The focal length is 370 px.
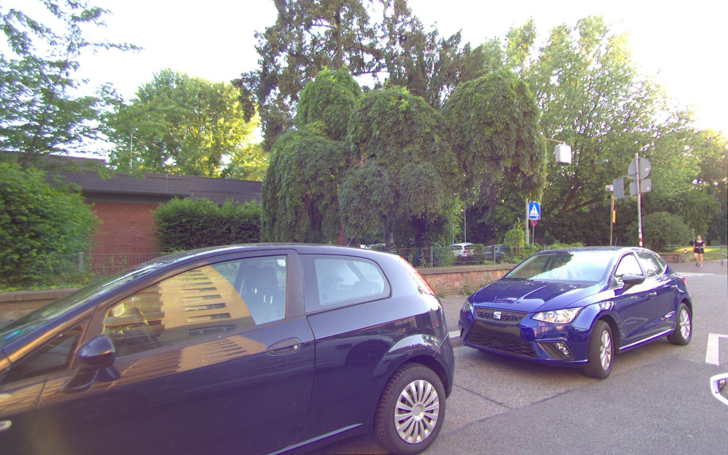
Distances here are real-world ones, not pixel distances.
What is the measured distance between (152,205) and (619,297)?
633 inches

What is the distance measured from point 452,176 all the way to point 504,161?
2.60 metres

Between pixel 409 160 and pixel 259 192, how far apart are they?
448 centimetres

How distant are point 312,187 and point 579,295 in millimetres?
7027

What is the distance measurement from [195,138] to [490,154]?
1654 inches

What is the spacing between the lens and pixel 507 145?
29.2ft

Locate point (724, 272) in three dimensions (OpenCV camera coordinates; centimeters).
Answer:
(1593, 178, 1664)

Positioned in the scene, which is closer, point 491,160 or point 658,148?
point 491,160

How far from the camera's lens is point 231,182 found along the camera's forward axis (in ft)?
89.7

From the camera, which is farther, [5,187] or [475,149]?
[475,149]

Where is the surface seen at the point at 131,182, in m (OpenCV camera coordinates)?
(-8.93, -1.72, 14.16)

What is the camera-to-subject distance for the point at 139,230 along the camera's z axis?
15.0 metres

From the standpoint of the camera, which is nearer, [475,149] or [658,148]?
[475,149]

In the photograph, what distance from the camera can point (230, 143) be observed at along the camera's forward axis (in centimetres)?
4451

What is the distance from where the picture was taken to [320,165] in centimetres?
967

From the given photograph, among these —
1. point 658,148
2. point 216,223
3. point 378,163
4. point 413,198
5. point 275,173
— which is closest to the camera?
point 413,198

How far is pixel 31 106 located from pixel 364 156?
298 inches

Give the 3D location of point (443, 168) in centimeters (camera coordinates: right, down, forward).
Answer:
(190, -146, 921)

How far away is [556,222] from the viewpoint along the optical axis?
29.5m

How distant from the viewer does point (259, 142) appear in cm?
1582

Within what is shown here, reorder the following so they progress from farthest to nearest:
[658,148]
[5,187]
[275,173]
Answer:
[658,148], [275,173], [5,187]

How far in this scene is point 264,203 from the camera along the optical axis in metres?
10.7

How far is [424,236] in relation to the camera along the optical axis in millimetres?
11360
